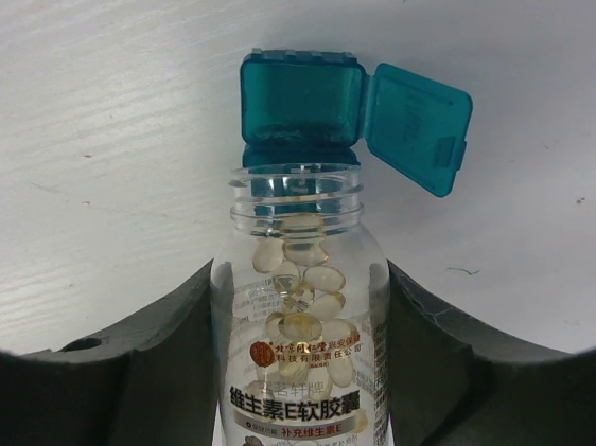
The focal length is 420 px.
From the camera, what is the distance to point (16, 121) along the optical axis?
147mm

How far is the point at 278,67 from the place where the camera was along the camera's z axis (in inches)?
4.88

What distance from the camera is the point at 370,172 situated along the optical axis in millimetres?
166

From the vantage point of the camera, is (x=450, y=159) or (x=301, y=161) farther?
(x=301, y=161)

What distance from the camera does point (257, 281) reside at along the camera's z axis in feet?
0.339

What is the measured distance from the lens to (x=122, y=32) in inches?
5.26

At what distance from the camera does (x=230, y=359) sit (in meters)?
0.104

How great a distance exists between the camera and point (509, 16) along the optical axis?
137 millimetres

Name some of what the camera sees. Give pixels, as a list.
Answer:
- clear pill bottle (300, 334)

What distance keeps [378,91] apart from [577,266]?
0.152 m

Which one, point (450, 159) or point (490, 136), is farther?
point (490, 136)

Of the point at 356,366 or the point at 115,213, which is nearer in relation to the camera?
the point at 356,366

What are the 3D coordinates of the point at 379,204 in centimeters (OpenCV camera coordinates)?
(3.5, -0.8, 17.5)

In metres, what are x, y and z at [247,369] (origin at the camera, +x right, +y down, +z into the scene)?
(-0.012, 0.035, 0.101)

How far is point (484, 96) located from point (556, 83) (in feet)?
0.091

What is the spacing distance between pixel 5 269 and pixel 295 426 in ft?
0.504

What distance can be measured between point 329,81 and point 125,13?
6.8cm

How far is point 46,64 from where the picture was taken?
0.451ft
